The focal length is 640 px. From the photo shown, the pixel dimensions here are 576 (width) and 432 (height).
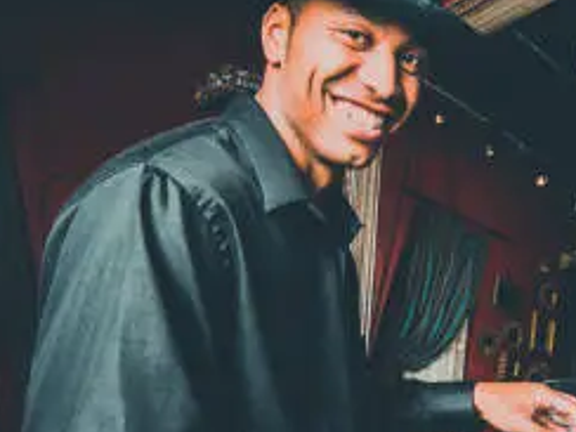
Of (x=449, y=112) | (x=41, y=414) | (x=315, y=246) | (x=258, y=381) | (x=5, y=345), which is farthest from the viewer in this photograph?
(x=449, y=112)

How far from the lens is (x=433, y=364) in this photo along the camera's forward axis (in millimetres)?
9513

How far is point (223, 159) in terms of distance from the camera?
4.03ft

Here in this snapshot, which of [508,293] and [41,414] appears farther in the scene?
[508,293]

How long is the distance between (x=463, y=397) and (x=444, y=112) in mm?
7577

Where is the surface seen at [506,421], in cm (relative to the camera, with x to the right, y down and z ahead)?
(60, 56, 162)

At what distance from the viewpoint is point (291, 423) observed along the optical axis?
3.79 ft

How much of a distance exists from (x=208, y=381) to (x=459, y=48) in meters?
6.48

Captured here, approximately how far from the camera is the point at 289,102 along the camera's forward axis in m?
1.48

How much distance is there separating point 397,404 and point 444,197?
7.70 meters

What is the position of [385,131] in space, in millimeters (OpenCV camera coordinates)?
(227, -183, 1450)

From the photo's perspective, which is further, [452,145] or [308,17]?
[452,145]

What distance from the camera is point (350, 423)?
1.34 m

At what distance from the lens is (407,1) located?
4.37 feet

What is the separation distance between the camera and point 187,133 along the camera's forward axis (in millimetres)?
1347

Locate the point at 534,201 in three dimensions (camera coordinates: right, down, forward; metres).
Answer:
(4.07, -0.24, 10.13)

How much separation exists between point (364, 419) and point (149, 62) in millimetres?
6720

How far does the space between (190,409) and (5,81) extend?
6833mm

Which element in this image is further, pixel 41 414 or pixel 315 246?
pixel 315 246

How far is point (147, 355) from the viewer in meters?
0.84

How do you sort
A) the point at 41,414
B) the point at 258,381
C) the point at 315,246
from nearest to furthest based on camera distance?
the point at 41,414, the point at 258,381, the point at 315,246

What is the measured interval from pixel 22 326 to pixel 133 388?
6.56 meters

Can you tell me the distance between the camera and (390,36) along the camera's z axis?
1.40 m
